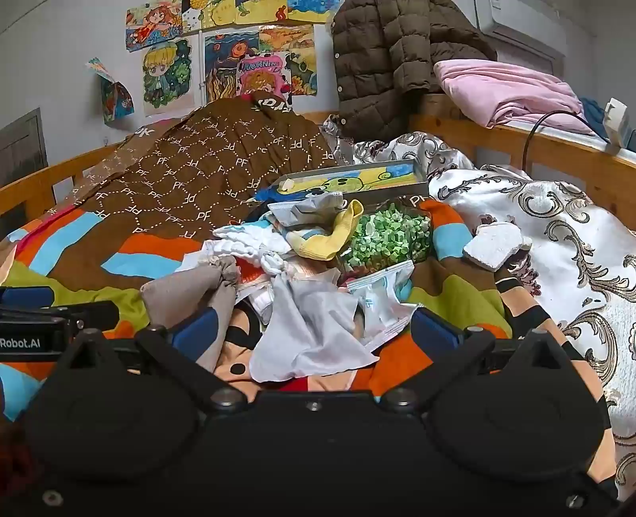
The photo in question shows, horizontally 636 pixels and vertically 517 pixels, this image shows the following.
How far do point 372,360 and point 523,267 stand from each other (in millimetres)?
236

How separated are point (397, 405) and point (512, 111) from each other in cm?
69.1

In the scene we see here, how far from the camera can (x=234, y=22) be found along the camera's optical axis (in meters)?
1.051

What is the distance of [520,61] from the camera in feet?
4.029

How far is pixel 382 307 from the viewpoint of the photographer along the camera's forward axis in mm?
264

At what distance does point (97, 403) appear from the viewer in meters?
0.046

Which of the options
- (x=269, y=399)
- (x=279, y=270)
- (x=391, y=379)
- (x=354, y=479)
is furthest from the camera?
(x=279, y=270)

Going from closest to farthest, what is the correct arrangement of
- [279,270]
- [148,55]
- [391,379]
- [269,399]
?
[269,399]
[391,379]
[279,270]
[148,55]

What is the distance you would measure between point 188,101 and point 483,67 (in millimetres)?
1219

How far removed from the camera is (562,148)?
1.252 feet

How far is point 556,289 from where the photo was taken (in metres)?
0.259

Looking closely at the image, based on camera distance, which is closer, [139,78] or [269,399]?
[269,399]

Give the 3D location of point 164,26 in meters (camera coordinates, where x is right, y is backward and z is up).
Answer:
(-0.779, -0.957, 1.111)

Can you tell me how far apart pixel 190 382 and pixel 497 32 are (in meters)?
1.962

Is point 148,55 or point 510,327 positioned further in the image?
point 148,55

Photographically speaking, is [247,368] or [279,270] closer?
[247,368]

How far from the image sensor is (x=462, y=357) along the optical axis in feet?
0.243

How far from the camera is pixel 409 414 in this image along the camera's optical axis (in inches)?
2.24

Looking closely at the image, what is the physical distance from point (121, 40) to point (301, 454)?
173.8cm

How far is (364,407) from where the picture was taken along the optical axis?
0.191 feet

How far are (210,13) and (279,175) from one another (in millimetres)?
1051

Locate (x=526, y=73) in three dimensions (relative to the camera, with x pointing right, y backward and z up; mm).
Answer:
(534, -529, 474)

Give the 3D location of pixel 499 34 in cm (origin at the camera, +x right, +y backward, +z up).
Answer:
(102.3, -111.9, 127.0)
